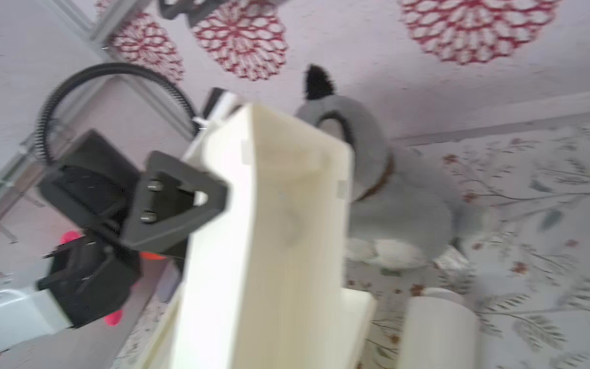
The point at [208, 326] lies at roughly 175 mm from the camera.
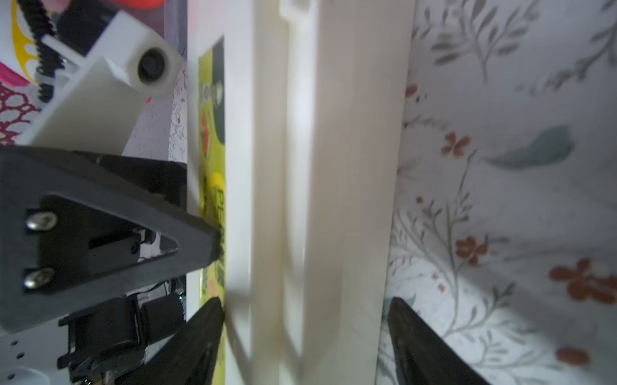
The point at [172, 307] lies at roughly 363 mm from the camera.
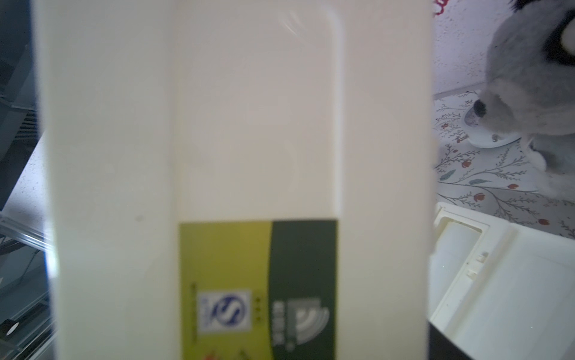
The point at [483, 142] lies at roughly 352 mm from the camera.
